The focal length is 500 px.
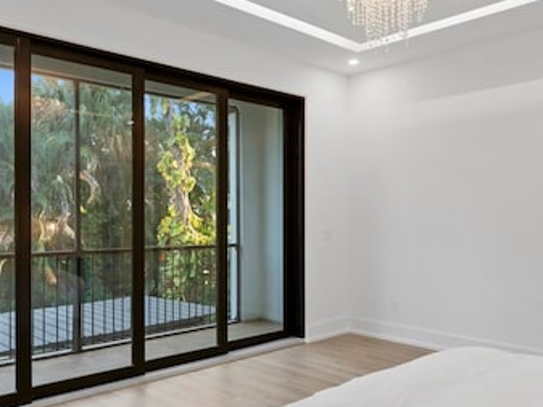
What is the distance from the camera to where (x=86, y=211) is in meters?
3.87

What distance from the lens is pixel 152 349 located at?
4.29 m

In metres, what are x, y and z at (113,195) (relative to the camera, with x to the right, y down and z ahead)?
(-1.22, -0.06, 4.00)

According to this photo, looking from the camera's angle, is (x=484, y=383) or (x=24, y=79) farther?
(x=24, y=79)

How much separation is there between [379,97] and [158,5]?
2.53 metres

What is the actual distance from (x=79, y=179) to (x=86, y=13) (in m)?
1.19

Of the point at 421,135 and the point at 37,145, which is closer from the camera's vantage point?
the point at 37,145

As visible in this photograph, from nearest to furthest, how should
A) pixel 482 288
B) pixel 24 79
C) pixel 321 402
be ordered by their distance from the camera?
1. pixel 321 402
2. pixel 24 79
3. pixel 482 288

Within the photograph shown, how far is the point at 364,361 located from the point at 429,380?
268 cm

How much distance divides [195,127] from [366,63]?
1.95 metres

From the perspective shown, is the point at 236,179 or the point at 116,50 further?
the point at 236,179

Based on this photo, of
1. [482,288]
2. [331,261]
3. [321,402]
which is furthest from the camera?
[331,261]

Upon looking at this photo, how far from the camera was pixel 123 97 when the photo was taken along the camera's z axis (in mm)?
4063

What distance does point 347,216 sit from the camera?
5672 millimetres

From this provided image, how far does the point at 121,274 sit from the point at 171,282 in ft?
1.75

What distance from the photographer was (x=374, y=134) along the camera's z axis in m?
5.43

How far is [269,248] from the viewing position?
17.5 feet

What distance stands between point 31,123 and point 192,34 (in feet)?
5.04

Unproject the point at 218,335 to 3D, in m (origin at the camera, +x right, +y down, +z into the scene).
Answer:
(-0.48, 1.22, 4.65)

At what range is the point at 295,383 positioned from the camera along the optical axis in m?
3.89

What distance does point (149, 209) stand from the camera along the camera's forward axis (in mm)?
4210

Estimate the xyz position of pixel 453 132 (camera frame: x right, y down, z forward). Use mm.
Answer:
(1751, -676, 4738)

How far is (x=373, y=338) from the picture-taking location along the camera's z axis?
17.2 feet
